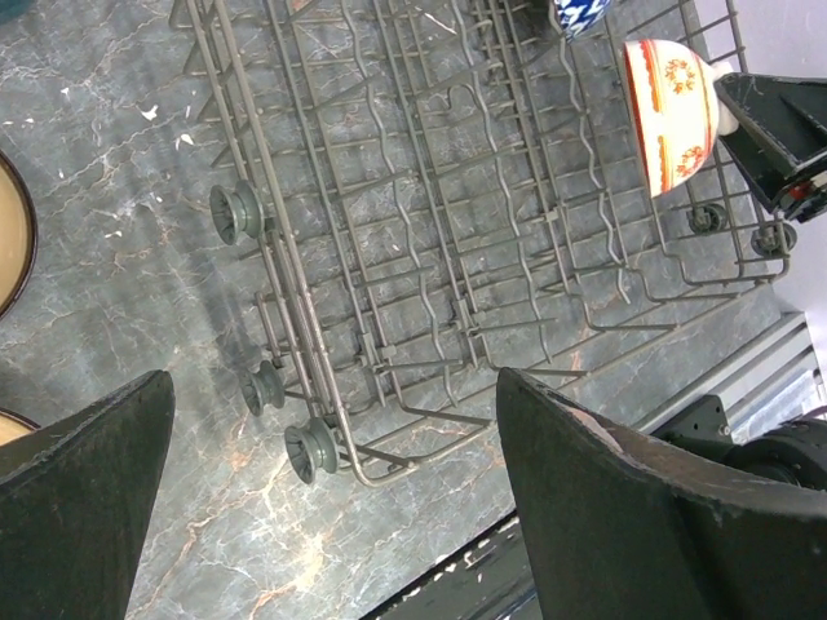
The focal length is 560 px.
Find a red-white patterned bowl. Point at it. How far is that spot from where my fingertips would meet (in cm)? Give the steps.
Where the fingertips would meet: pixel (332, 381), depth ≈ 14.9 cm
Red-white patterned bowl: pixel (671, 76), depth ≈ 35.9 cm
Forward = object depth - fingertip depth = 35.9 - 14.9 = 21.0 cm
Right of the fingertips ≈ 21.7 cm
Down from the fingertips ≈ -17.1 cm
Straight-line distance = sqrt(forward^2 + right^2 + down^2) = sqrt(21.0^2 + 21.7^2 + (-17.1)^2) = 34.7 cm
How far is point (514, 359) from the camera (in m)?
0.446
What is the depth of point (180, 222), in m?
0.336
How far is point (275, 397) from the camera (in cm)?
31.4
